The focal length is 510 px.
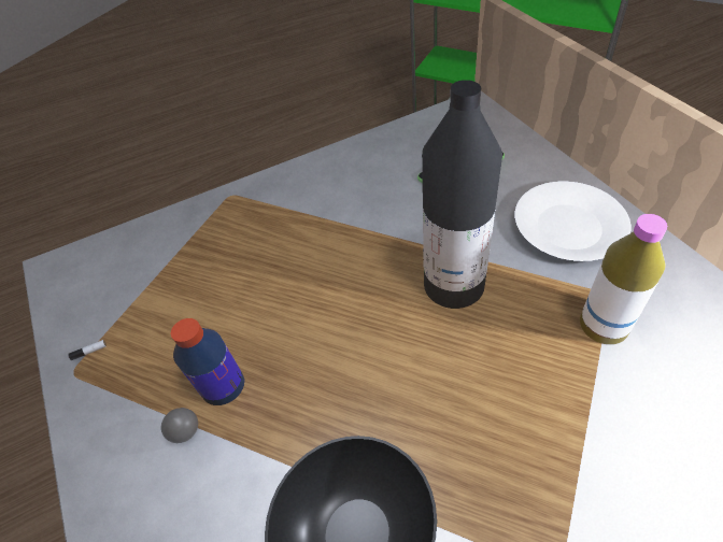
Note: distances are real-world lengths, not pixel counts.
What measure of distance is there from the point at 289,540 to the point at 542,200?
604 mm

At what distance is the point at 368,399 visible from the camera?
629mm

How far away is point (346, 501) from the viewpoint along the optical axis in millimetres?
552

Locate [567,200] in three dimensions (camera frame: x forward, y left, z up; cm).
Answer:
(80.3, -33.7, 11.5)

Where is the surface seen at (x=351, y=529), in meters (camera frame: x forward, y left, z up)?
(0.533, 0.010, -0.270)

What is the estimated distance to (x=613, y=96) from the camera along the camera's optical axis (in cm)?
73.9

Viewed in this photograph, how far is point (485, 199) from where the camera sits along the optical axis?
552 mm

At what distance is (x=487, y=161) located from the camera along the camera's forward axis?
0.521 meters

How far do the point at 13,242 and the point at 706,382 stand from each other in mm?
2100

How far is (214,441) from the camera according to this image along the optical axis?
2.030 ft

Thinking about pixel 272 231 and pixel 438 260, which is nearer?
pixel 438 260

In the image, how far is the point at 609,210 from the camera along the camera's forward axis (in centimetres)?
77.1

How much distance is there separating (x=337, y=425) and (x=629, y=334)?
397 millimetres

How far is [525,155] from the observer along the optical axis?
0.897 metres

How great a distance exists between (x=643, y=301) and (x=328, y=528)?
434 mm

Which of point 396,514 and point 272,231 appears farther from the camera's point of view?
point 272,231

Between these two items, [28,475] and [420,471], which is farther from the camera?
[28,475]
